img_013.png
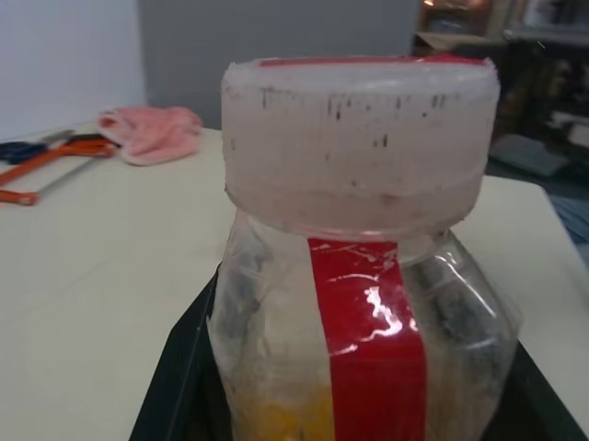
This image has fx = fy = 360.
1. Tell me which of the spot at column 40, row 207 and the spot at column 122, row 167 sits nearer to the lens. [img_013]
The spot at column 40, row 207.
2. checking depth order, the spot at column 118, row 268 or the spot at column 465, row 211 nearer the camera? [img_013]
The spot at column 465, row 211.
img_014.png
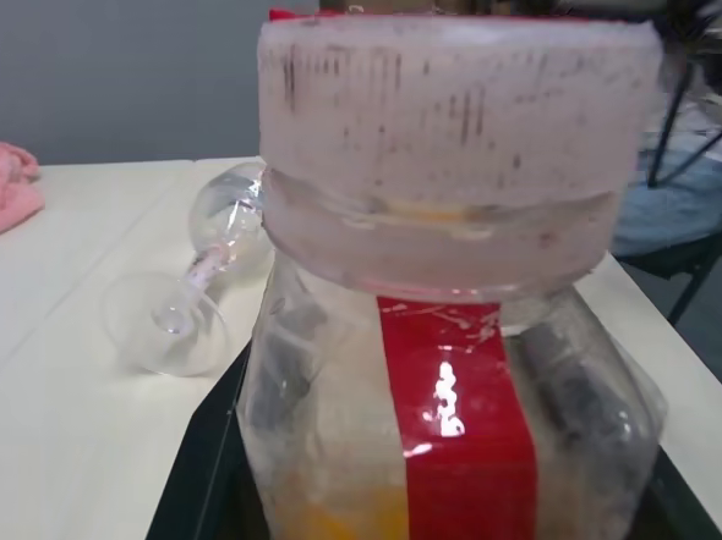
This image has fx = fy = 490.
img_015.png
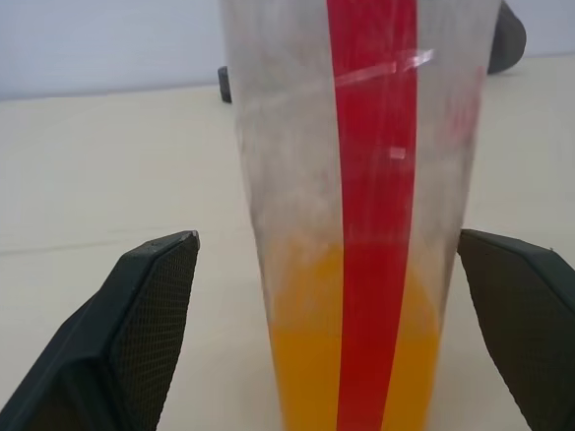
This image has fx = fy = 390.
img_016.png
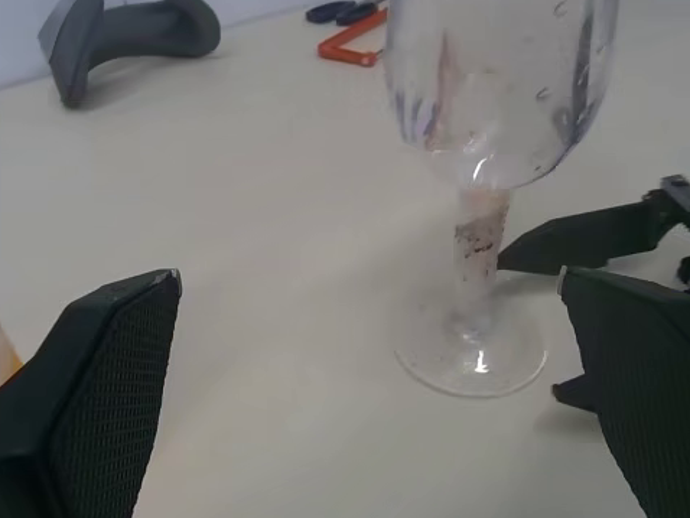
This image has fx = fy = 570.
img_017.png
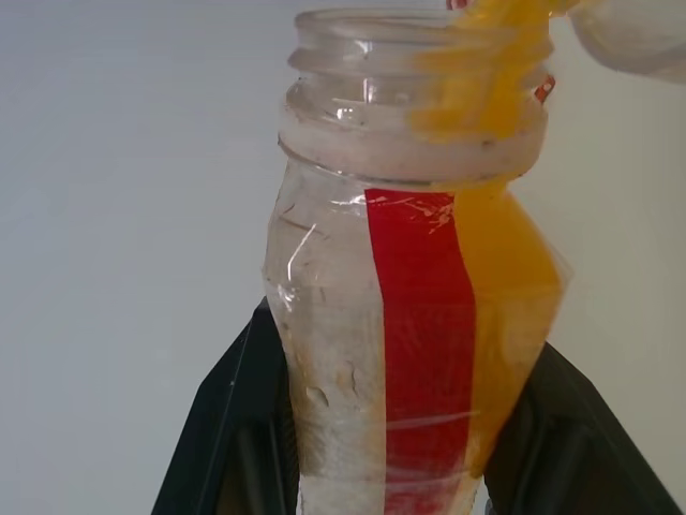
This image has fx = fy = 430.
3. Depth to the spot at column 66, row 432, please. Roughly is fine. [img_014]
0.24 metres.
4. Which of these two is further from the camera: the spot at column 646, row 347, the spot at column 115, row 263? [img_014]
The spot at column 115, row 263.
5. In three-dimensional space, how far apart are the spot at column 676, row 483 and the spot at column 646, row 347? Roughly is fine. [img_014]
0.26 metres.
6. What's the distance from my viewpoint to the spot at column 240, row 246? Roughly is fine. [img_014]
0.34 metres.
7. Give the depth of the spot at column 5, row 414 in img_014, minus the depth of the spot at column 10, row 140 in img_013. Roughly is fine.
-0.33 metres.
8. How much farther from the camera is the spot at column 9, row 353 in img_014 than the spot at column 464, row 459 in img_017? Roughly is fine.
0.23 metres.
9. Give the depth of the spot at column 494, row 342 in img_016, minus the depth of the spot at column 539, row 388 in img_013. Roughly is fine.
0.19 metres.
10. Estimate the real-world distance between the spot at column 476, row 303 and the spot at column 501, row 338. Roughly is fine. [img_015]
0.01 metres.
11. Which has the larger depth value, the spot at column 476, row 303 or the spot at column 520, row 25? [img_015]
The spot at column 520, row 25.
